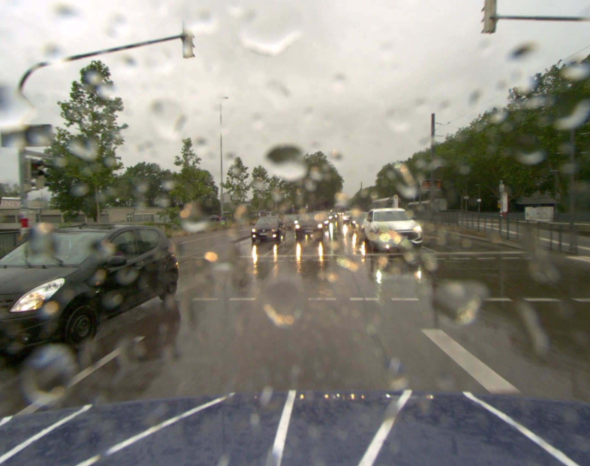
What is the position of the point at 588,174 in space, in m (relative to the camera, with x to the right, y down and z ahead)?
(40.30, -8.11, 47.03)

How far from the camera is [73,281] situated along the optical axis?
4.10m

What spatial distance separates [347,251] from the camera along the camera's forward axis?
46.7ft

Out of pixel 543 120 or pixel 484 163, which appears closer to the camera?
pixel 543 120

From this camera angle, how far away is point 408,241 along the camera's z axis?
1235 cm

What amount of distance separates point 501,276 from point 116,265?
15.6 m

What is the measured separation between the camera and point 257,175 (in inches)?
2068

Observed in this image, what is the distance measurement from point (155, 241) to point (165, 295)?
969 millimetres

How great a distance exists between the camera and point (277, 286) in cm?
787

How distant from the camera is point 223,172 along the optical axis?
104 feet

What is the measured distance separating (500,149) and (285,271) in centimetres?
4864

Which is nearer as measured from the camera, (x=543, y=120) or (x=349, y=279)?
(x=349, y=279)

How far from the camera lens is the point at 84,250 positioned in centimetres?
559

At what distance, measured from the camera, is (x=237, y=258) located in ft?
43.4

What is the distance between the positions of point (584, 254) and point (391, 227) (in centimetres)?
632

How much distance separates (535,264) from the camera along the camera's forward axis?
1263 centimetres

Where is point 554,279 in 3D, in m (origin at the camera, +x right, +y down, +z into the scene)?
(8.74, 1.56, 11.65)

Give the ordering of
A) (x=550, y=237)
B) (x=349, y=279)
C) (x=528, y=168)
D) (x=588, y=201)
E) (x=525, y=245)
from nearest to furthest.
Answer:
(x=349, y=279) → (x=550, y=237) → (x=525, y=245) → (x=528, y=168) → (x=588, y=201)

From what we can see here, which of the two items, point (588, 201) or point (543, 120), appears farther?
point (588, 201)

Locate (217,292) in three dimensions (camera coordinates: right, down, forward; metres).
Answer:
(-1.71, 1.29, 7.54)

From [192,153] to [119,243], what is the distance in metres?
21.9

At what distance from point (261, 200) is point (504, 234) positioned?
40093mm

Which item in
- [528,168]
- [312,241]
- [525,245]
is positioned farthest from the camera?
[528,168]
